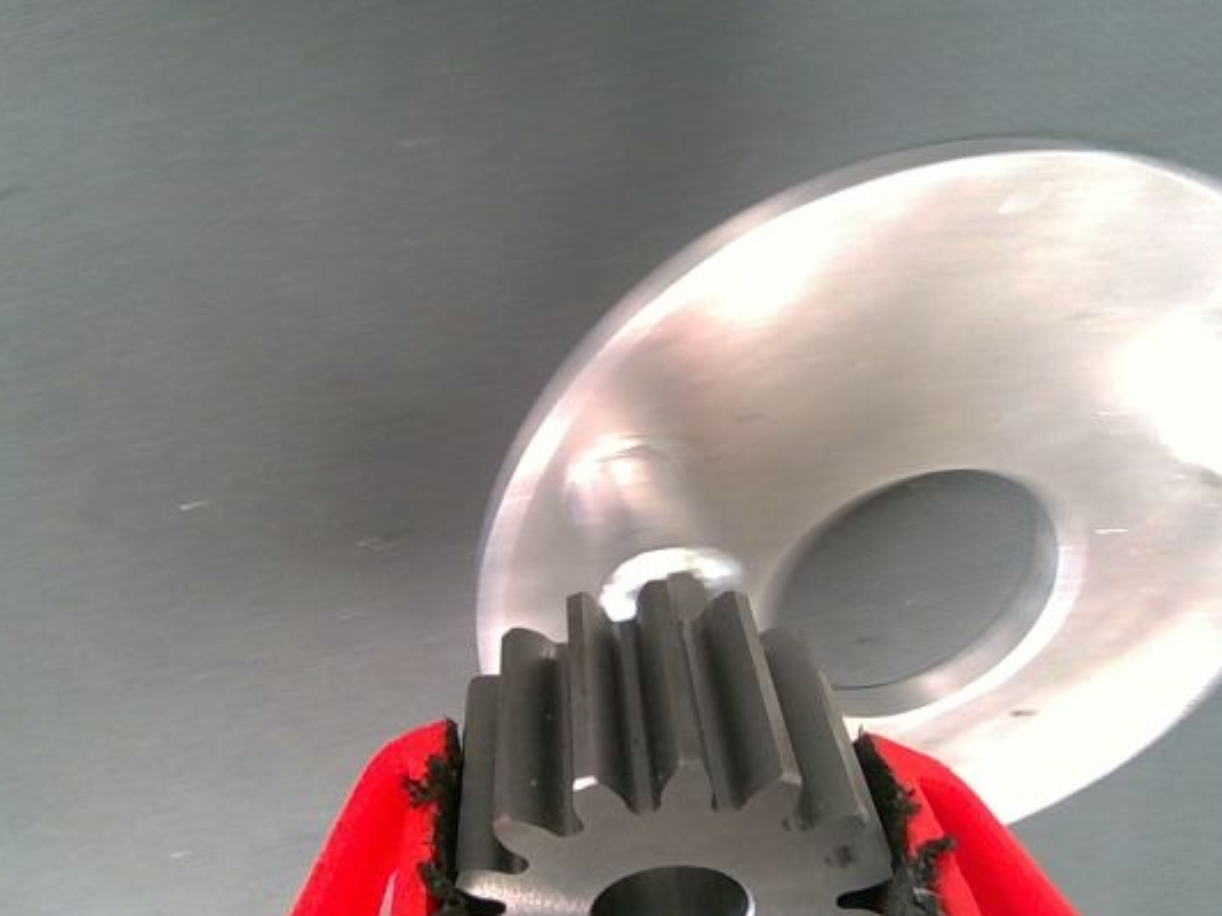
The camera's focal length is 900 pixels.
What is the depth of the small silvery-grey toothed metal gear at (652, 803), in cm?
8.2
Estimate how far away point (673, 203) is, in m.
0.109
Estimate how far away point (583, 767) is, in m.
0.075
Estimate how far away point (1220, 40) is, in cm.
10.7
